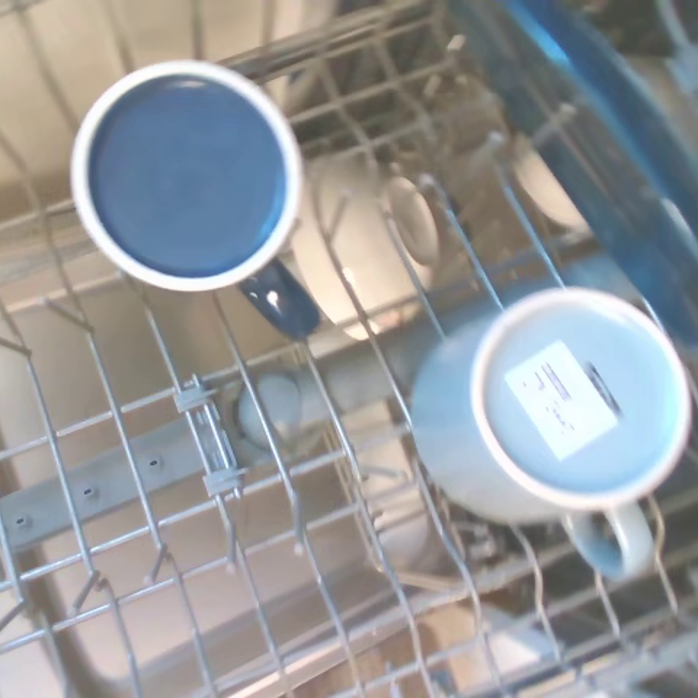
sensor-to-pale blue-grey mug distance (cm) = 31.2
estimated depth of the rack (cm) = 44.2
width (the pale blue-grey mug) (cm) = 10.1
